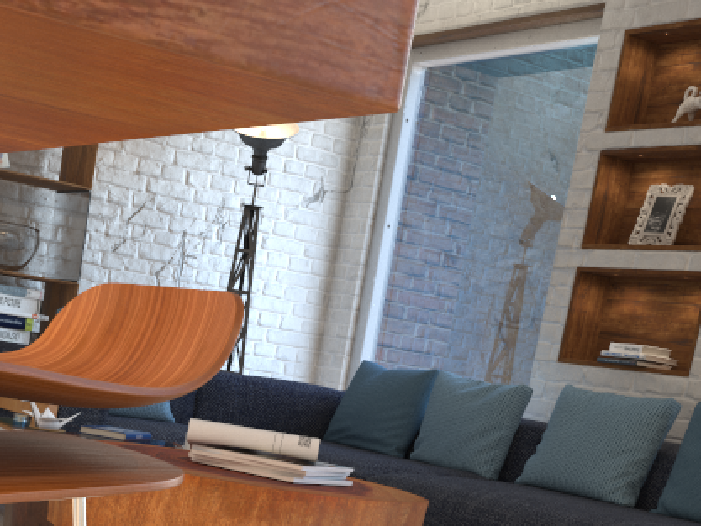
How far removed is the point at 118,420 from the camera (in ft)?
18.0

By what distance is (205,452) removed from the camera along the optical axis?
141 inches

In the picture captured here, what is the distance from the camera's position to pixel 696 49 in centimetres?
613

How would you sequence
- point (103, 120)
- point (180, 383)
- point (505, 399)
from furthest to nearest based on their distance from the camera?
point (505, 399), point (180, 383), point (103, 120)

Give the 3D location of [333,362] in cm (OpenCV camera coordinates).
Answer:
(-8, 49, 768)

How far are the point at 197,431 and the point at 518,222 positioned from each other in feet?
11.7

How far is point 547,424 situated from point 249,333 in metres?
2.18

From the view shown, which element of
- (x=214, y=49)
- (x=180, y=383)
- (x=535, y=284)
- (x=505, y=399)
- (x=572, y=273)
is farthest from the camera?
(x=535, y=284)

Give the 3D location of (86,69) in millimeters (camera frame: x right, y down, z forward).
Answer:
(-139, -99, 816)

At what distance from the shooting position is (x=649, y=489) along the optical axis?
5.17 metres

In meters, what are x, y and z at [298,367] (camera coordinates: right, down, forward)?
(-0.26, 0.52, 7.74)

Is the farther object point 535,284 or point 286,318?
point 286,318

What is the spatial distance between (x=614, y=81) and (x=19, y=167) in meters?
2.58

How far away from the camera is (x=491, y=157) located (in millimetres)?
7143

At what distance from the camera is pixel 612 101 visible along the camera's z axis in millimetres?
6184

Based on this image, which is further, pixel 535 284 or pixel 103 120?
pixel 535 284

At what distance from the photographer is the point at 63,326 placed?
151 cm

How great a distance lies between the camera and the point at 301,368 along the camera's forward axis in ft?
25.4

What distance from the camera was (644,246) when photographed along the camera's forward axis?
5880 millimetres

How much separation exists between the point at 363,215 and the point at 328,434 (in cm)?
153

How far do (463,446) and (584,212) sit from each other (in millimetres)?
1049

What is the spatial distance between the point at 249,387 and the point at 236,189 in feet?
4.61

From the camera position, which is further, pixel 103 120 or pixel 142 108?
pixel 103 120
